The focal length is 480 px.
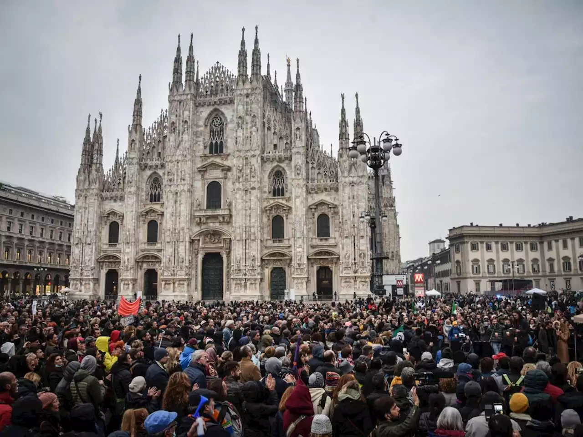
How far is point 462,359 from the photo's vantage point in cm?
996

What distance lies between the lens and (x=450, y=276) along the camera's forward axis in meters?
78.6

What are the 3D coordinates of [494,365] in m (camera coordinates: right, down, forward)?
(5.90, 4.27, 13.82)

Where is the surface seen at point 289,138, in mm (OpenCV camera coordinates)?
(-200, -7859, 46594)

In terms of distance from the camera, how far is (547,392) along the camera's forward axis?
670 cm

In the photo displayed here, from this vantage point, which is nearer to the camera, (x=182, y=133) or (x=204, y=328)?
(x=204, y=328)

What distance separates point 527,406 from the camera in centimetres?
605

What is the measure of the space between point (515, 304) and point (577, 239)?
158 feet

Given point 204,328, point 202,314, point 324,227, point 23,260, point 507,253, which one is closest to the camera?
point 204,328

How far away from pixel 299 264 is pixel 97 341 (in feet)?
109

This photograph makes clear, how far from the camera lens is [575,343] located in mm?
13328

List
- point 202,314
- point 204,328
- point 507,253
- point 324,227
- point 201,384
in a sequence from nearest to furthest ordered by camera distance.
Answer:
point 201,384
point 204,328
point 202,314
point 324,227
point 507,253

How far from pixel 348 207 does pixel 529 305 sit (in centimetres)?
1703

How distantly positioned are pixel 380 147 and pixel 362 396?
12997 millimetres

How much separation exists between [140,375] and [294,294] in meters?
34.7

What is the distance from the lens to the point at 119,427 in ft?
24.8

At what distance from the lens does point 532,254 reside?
244 feet

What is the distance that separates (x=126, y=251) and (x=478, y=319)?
36.7 meters

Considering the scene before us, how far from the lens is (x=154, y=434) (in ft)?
16.3

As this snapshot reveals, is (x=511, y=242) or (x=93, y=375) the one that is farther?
(x=511, y=242)

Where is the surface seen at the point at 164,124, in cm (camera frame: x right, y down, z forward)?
(-1314, -966, 4919)

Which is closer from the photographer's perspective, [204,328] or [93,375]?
[93,375]

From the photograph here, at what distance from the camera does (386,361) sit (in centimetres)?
873
